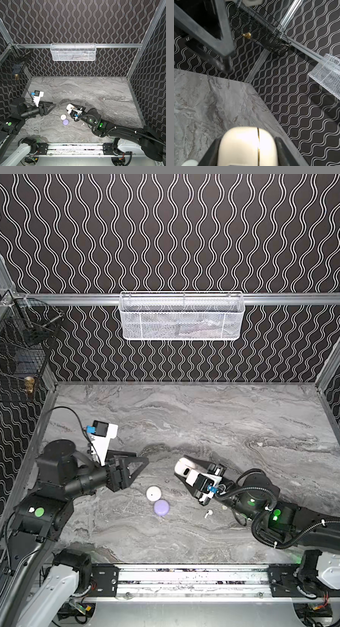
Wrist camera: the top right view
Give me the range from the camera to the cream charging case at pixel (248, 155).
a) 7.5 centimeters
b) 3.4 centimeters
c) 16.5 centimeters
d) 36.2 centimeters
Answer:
a)
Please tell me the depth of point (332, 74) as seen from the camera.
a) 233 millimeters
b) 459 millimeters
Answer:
b)
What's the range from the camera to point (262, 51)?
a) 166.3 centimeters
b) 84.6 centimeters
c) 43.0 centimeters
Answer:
b)
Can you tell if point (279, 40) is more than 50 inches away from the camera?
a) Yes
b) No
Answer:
b)
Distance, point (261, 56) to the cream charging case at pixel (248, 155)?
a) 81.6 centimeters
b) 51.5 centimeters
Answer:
a)
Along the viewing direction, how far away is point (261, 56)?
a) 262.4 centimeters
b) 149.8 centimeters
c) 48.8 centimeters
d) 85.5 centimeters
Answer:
d)
